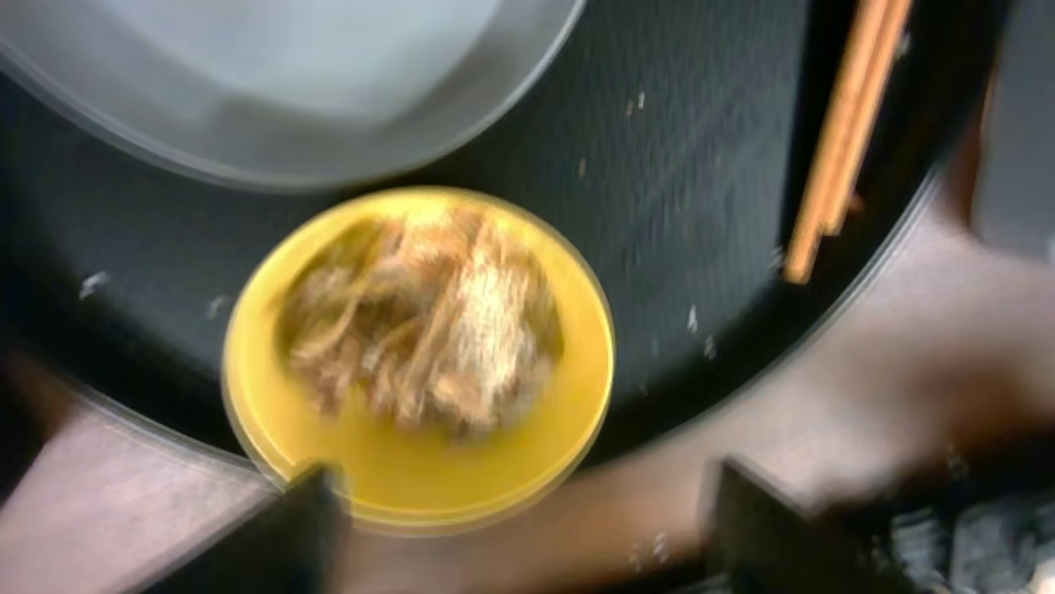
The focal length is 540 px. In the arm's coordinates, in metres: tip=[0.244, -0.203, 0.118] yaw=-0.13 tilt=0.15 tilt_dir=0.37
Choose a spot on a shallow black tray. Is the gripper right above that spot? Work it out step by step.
Shallow black tray: pixel (665, 179)
Going straight down, the gripper lands at: (488, 284)
Offset right in the picture ≈ 0.068 m
Offset up in the picture ≈ 0.033 m
Picture right, in the arm's axes = (cos(yaw), sin(yaw)) = (cos(-0.13), sin(-0.13)) = (0.992, -0.130)
Picture up, in the arm's axes = (-sin(yaw), cos(yaw)) = (0.130, 0.992)
Move = offset right · picture right + offset up · picture up = 0.068 · (0.992, -0.130) + 0.033 · (0.130, 0.992) = (0.072, 0.024) m
Goal = tip + move = (0.244, -0.203) + (0.072, 0.024) = (0.316, -0.179) m
Distance to move = √(0.072² + 0.024²) = 0.076 m
Lined up (within 0.02 m)? 0.076 ≥ 0.02, so no
